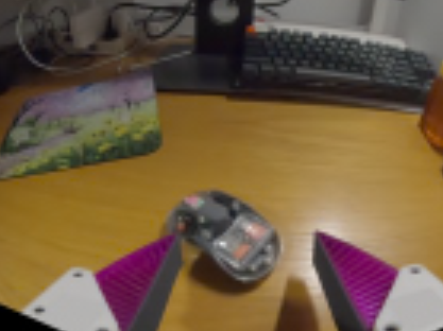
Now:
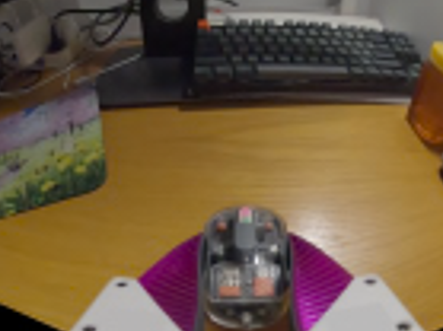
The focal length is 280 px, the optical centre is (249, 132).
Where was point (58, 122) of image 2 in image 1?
[115, 98]
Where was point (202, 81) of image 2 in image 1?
[248, 76]
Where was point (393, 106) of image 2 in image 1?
[408, 114]
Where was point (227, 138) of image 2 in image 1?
[267, 124]
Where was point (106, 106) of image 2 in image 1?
[161, 89]
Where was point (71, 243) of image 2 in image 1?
[126, 192]
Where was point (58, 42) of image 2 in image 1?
[113, 32]
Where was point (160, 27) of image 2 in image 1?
[212, 28]
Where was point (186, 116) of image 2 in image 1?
[232, 104]
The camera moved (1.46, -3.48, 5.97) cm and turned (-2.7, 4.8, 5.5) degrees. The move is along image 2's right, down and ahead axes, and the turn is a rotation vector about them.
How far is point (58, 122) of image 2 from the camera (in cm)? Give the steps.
In image 1: (115, 98)
Lens distortion: too large to triangulate
Depth by eye ≈ 31.4 cm
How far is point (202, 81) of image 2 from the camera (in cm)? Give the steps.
In image 1: (248, 76)
Lens distortion: small
Corrected for the turn = (248, 76) rotated by (2.7, -4.8, -5.5) degrees = (218, 63)
Parallax in y = 63 − 81 = -18 px
Pixels from centre = 63 − 132 = -69 px
Depth = (focal length × move down − pixels from centre × move ahead) ÷ parallax = (280 × (-3.48) − (-69) × 5.97) ÷ (-18) = (-974.4 − (-411.93)) ÷ (-18) = -562.47 ÷ (-18) = 31.2 cm
